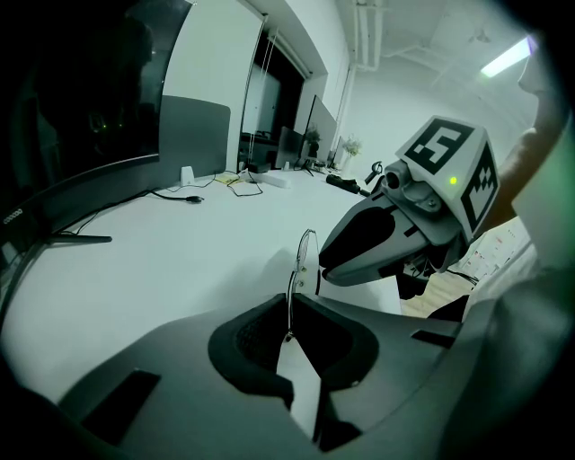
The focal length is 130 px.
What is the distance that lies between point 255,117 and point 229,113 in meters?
0.953

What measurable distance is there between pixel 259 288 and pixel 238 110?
0.905m

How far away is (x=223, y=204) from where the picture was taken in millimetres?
314

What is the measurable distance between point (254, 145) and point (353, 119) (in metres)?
2.310

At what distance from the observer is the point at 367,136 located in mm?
2035

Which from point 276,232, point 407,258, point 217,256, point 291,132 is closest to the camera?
point 407,258

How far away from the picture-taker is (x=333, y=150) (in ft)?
5.651

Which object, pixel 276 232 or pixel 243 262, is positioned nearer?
pixel 243 262

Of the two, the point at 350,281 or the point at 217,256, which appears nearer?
the point at 350,281

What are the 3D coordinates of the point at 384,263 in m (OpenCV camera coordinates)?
(0.082, 0.029, 0.100)

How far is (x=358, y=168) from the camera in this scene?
88.29 inches

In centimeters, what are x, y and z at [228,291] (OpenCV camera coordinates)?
(-7.2, 7.5, 14.8)

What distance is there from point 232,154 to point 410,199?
34.92 inches

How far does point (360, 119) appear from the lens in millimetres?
1974

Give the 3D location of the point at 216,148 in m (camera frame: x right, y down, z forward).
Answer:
(-0.251, -0.285, 0.404)

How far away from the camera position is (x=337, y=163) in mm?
1848

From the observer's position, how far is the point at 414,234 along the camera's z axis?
91mm

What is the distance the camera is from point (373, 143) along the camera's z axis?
2.037 m

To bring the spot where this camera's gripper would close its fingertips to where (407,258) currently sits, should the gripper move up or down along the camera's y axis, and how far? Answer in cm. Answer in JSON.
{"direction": "up", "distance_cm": 2.9}

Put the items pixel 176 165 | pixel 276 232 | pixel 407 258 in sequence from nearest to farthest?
pixel 407 258
pixel 276 232
pixel 176 165

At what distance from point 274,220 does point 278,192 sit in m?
0.189

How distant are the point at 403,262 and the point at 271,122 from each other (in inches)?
63.61

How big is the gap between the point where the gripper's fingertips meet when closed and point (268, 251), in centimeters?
11.9

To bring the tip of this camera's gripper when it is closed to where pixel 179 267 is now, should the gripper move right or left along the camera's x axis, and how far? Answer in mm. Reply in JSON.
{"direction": "left", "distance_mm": 157}

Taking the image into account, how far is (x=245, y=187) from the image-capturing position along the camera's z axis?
44.5 cm

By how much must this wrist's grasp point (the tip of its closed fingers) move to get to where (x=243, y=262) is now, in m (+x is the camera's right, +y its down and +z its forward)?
(-0.073, -0.005, 0.079)
